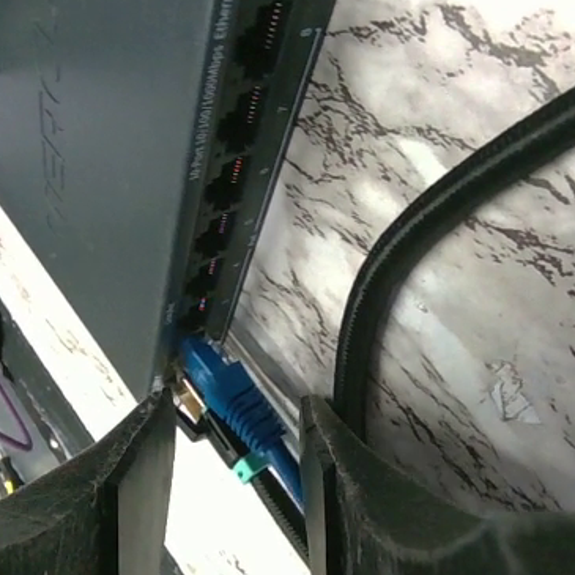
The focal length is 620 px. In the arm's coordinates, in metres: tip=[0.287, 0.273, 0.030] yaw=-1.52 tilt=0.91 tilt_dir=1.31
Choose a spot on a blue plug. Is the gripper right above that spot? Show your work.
Blue plug: pixel (232, 397)
Spot straight below the gripper: (236, 408)
Gap right in the image ~ -0.001 m
Gap up in the image ~ 0.003 m
Image right, in the arm's axes = (cos(yaw), sin(yaw)) = (cos(-1.52), sin(-1.52)) = (0.051, -0.999)
Image up, in the arm's axes = (-sin(yaw), cos(yaw)) = (0.999, 0.051)
Move = gap right * image right + gap up * image up = -0.001 * (0.051, -0.999) + 0.003 * (0.999, 0.051) = (0.003, 0.001) m
Goal = tip + move = (0.287, 0.273) + (0.003, 0.001) = (0.290, 0.274) m
Distance to move = sqrt(0.003**2 + 0.001**2) = 0.003 m
Lined up (within 0.02 m)? 0.003 < 0.02, so yes
